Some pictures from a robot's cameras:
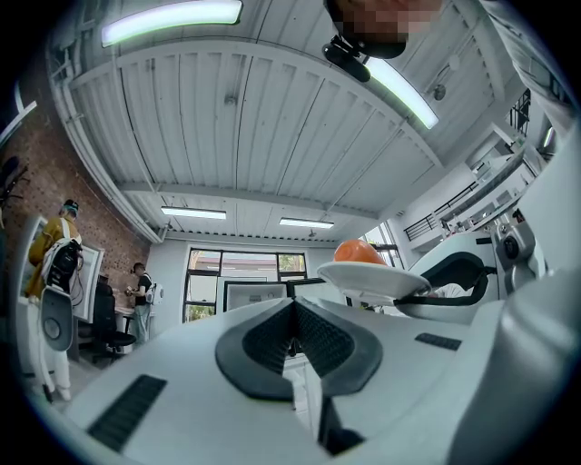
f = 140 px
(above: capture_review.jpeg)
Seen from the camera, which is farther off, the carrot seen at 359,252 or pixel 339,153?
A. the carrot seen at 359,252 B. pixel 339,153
B. pixel 339,153
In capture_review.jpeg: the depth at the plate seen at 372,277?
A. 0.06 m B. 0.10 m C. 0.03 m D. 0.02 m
B. 0.10 m
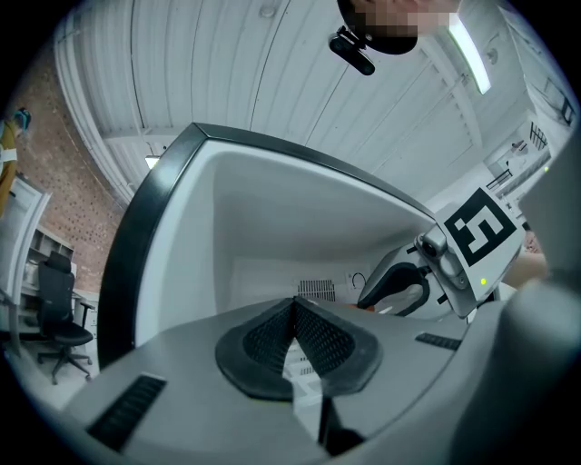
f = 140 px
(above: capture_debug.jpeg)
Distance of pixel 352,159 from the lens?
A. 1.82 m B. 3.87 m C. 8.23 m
A. 1.82 m
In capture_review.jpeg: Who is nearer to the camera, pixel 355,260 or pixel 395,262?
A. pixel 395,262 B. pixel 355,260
B. pixel 355,260
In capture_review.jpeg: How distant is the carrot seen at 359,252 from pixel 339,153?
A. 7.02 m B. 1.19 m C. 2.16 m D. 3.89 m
C. 2.16 m
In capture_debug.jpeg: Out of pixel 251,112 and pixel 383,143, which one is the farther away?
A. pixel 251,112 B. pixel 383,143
B. pixel 383,143
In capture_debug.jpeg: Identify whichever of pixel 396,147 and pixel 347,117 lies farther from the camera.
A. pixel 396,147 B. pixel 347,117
A. pixel 396,147
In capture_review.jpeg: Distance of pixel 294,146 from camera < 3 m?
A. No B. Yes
B. Yes
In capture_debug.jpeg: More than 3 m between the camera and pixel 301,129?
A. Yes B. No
B. No
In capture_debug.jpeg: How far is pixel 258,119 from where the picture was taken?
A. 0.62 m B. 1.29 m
B. 1.29 m
